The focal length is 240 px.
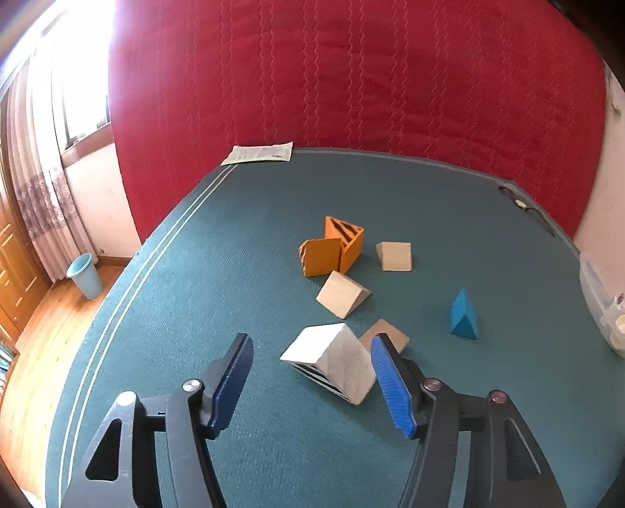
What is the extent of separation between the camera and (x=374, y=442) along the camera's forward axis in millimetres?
117

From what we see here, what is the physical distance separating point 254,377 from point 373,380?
0.077m

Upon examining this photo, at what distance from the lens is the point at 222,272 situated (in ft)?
0.719

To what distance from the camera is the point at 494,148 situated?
1.439ft

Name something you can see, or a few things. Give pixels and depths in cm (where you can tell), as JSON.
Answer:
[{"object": "light blue bin", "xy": [84, 276]}, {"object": "white wedge block", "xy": [332, 360], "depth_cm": 11.8}, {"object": "paper slip", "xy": [260, 153], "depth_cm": 45.8}, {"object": "teal table mat", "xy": [234, 274], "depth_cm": 21.8}, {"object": "red quilted panel", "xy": [352, 78], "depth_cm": 39.6}]

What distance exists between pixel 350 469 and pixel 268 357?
3.69 inches

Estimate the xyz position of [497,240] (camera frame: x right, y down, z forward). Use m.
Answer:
(0.255, -0.048, 0.266)

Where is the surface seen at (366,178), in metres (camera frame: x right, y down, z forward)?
(0.087, -0.162, 0.378)

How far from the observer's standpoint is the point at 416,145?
1.578 ft

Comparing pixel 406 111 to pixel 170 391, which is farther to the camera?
pixel 406 111

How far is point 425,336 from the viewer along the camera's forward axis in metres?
0.170

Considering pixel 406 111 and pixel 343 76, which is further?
pixel 406 111

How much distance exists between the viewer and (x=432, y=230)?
0.273 metres

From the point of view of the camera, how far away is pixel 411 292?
20.3cm

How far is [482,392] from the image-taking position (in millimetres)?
131

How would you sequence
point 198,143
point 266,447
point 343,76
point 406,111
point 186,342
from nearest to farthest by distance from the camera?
point 266,447, point 186,342, point 343,76, point 406,111, point 198,143

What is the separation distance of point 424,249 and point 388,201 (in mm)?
110

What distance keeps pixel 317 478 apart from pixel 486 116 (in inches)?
28.51
